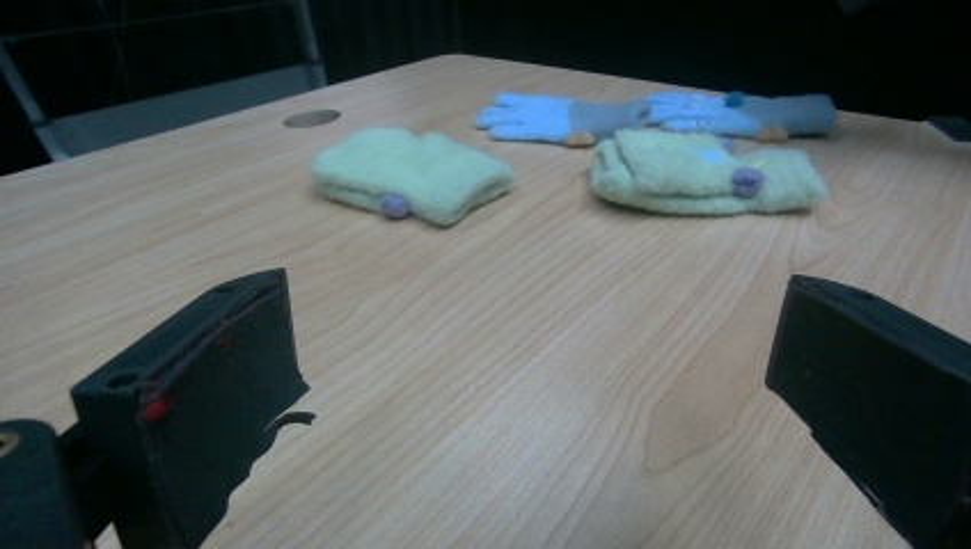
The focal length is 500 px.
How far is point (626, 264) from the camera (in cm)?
22.8
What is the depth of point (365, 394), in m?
0.173
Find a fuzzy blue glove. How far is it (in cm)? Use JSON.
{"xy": [550, 120], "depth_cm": 36.8}
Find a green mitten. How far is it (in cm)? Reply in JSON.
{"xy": [395, 172], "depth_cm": 28.3}
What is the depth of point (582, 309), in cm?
20.4
